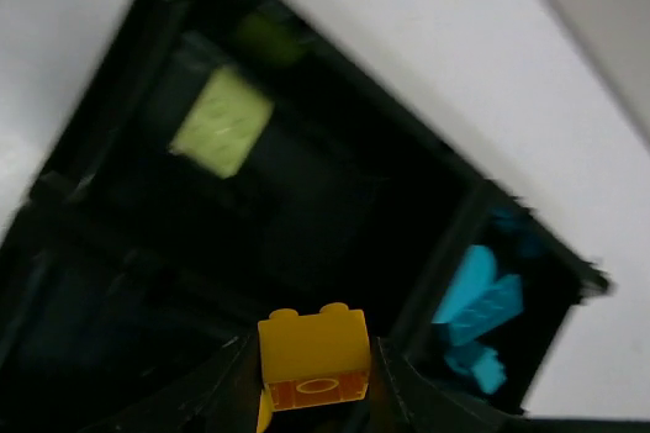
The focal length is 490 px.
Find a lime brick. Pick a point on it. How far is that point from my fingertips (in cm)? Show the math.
Where the fingertips would meet: at (315, 345), depth ~ 14.9 cm
Lime brick: at (222, 104), depth ~ 23.8 cm
Ahead = object depth - fingertip depth = 23.8 - 14.9 = 8.9 cm
Right of the fingertips ~ -5.0 cm
Down from the fingertips ~ -10.9 cm
Straight-line distance = sqrt(ahead**2 + right**2 + down**2) = sqrt(8.9**2 + (-5.0)**2 + (-10.9)**2) = 14.9 cm
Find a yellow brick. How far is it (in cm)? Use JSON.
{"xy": [313, 358], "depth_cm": 13.8}
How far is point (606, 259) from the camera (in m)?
0.442
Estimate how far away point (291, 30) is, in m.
0.192
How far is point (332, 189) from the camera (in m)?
0.295
